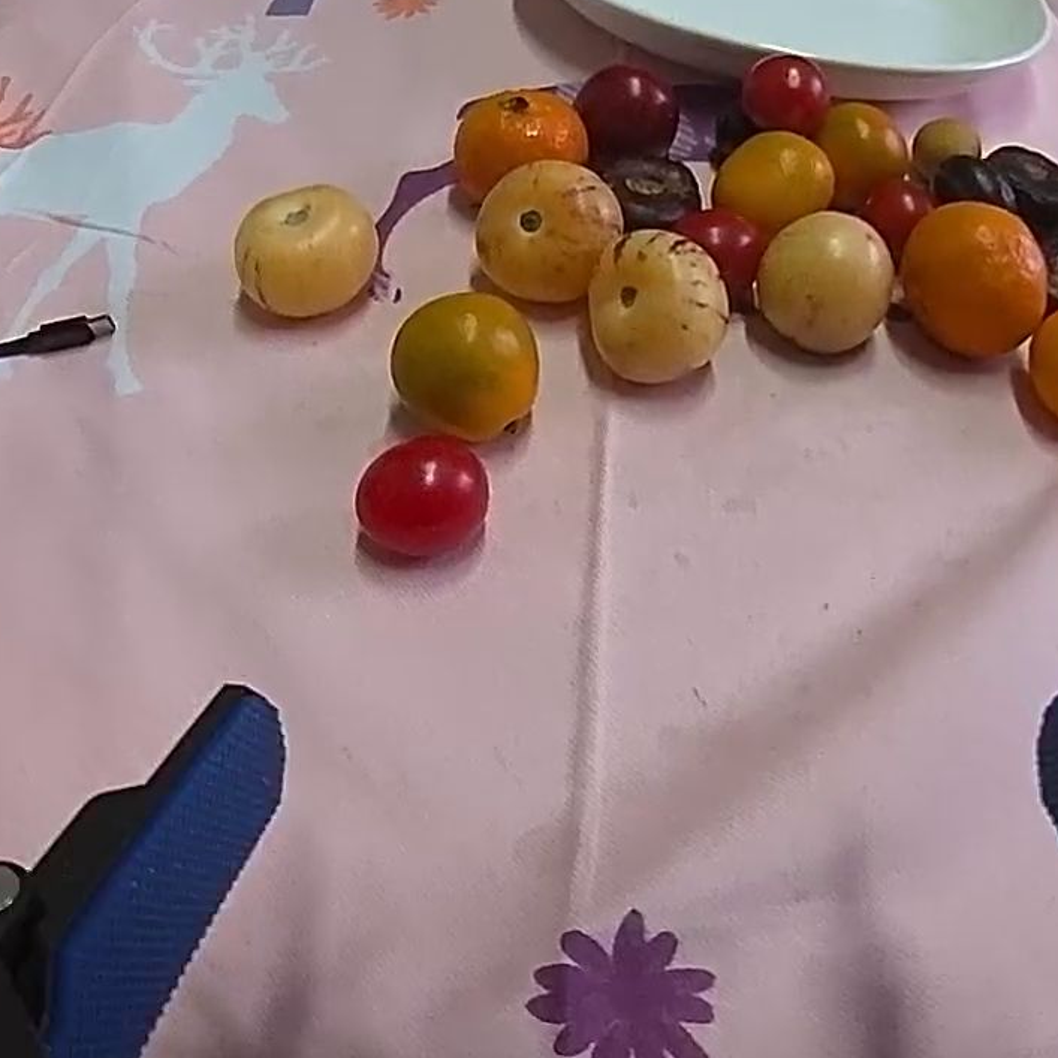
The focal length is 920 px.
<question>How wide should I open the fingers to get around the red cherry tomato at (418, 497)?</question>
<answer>About 1.2 in.</answer>
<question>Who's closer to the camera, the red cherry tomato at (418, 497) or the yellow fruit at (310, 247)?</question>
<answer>The red cherry tomato.</answer>
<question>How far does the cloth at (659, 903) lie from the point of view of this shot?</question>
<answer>About 6.4 in.</answer>
